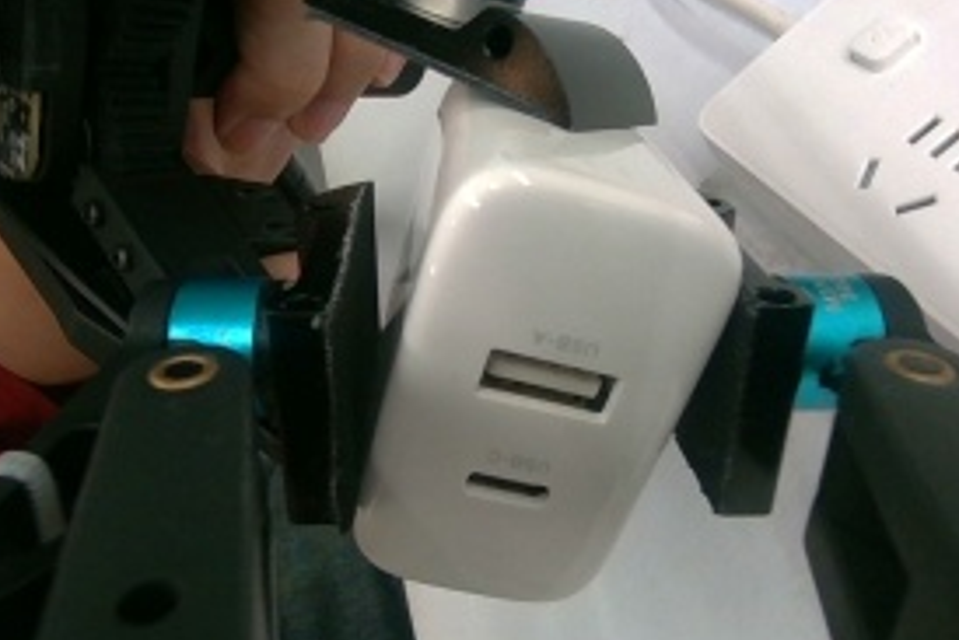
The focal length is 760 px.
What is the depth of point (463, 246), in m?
0.08
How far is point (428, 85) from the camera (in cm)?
37.2
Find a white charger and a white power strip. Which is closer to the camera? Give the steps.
White charger: at (579, 267), depth: about 7.9 cm
White power strip: at (957, 117), depth: about 16.2 cm
Compare the depths: 7.9 < 16.2
Answer: white charger
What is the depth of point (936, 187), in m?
0.16
